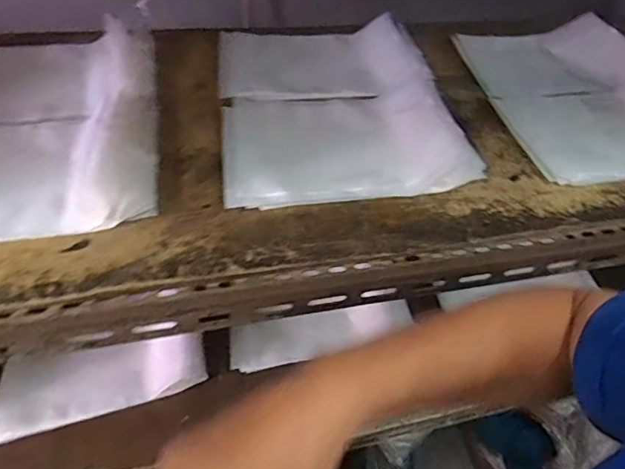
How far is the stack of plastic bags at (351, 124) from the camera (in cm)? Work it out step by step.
Edges: (222, 165), (486, 165)
True span ≈ 34.0 cm
Span in pixels = 486 − 222 = 264 px
Focal length ≈ 500 px
Distance = focal length × true span / span in pixels = 500 × 34.0 / 264 = 64.4 cm
